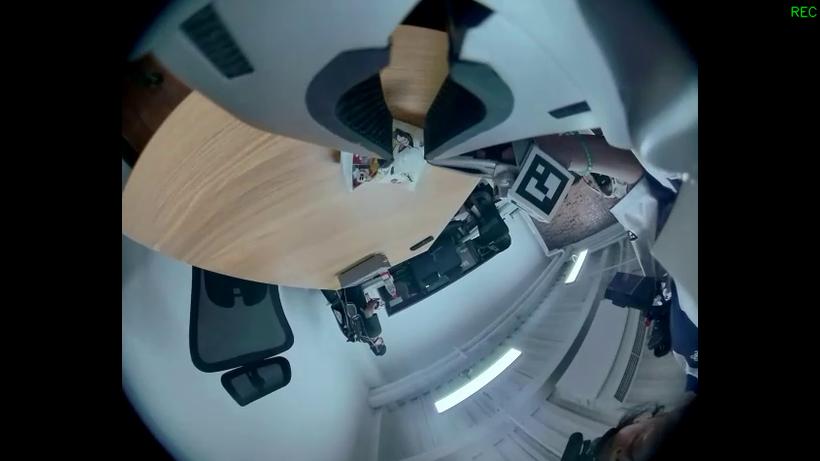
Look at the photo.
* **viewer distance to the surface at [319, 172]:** 0.180 m.
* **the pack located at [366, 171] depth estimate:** 0.175 m.
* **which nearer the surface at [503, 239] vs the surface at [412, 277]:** The surface at [503, 239].
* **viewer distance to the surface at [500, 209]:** 1.509 m.
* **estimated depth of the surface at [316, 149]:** 0.148 m.
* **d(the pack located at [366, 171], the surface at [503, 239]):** 1.754 m.
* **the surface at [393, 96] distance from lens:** 0.133 m.
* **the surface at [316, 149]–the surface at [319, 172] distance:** 0.038 m.
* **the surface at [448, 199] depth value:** 0.489 m.
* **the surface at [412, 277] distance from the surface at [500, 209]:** 2.193 m.
